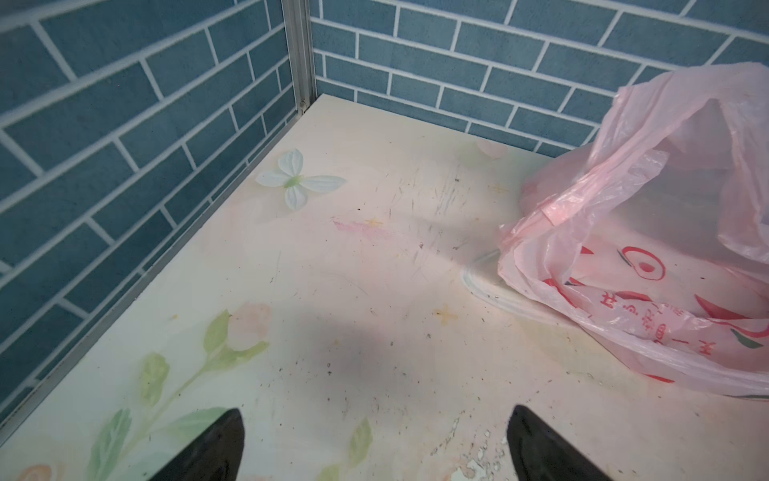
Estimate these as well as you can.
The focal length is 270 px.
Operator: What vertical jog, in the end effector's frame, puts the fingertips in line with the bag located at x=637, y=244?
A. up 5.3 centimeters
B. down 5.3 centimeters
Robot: B.
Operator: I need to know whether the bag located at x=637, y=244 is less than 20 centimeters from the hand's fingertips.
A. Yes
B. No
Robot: B.
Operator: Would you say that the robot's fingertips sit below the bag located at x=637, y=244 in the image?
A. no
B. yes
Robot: B.
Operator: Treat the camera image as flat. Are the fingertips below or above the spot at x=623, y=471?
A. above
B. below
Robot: A.
